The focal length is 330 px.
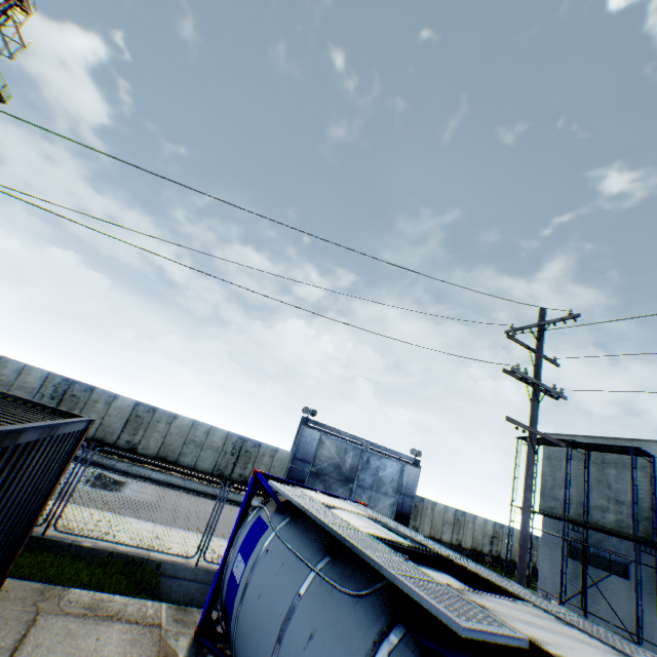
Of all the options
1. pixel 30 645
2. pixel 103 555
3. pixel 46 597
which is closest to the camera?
pixel 30 645

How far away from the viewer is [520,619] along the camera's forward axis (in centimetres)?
281

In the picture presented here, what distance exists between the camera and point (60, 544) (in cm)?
798

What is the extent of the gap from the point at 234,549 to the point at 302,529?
2177 millimetres

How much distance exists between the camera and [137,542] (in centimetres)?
930

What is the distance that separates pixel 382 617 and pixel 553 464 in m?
24.6

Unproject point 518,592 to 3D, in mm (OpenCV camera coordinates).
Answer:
(2243, 3113, 3869)

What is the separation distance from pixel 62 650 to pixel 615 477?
2486 cm

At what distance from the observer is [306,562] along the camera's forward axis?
4301 mm

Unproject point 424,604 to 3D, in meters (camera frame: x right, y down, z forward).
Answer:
(0.72, 2.07, 2.47)

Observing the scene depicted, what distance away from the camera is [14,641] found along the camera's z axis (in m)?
4.76

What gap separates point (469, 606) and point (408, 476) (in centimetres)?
2756

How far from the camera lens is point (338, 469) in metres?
25.3

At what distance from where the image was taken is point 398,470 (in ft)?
90.4

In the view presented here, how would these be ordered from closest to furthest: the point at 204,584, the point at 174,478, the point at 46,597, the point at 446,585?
the point at 446,585
the point at 46,597
the point at 204,584
the point at 174,478

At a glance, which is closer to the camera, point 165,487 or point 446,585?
point 446,585

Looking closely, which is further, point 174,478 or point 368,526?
point 174,478

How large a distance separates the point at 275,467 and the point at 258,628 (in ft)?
66.8

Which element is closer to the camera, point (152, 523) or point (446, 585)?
point (446, 585)

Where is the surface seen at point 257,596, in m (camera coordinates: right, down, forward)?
(-1.02, 3.82, 4.68)

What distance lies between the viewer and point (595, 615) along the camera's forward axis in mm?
16609

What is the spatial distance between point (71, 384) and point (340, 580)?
2221cm

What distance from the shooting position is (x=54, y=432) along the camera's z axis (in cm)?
459
